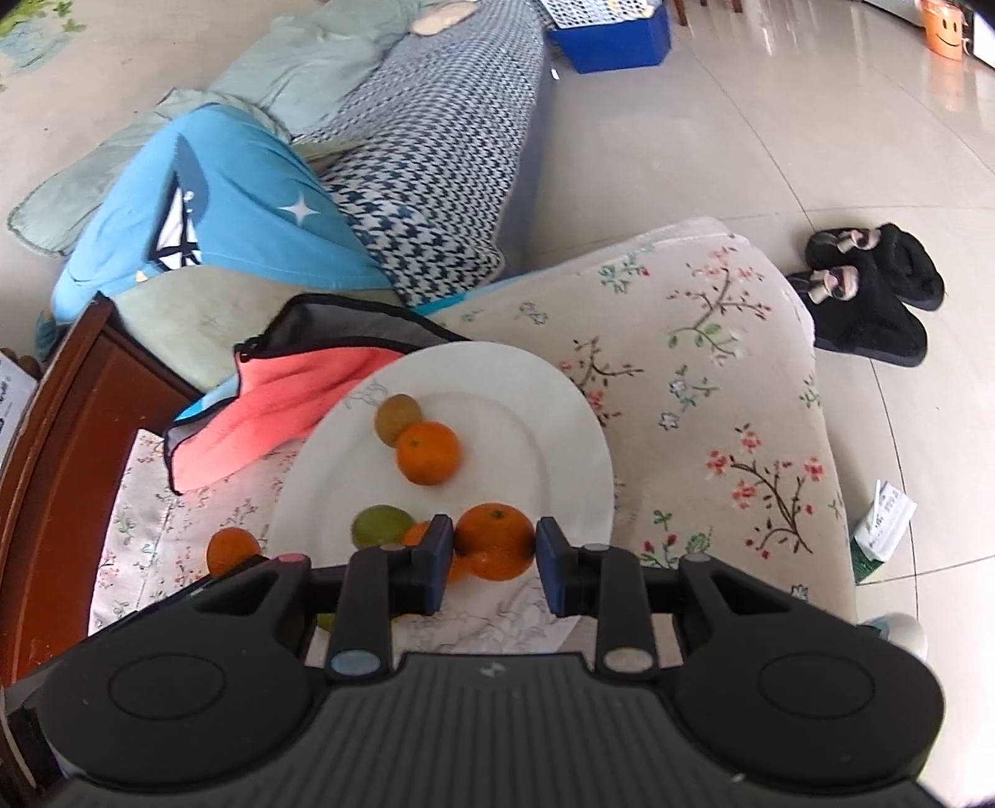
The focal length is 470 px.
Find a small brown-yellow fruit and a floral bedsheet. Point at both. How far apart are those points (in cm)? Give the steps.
Small brown-yellow fruit: pixel (398, 411), depth ~ 24.4 cm
Floral bedsheet: pixel (682, 335), depth ~ 22.2 cm
Difference across the image ~ 15.2 cm
Depth difference = 24.4 - 22.2 = 2.2 cm
Straight-line distance = sqrt(difference across the image**2 + depth difference**2) = sqrt(15.2**2 + 2.2**2) = 15.4 cm
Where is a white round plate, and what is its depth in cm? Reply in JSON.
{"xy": [527, 427], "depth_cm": 22.5}
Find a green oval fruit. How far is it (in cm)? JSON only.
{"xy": [381, 523], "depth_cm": 20.8}
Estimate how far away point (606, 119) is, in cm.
102.3
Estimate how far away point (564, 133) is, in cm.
106.2
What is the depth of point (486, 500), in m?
0.22
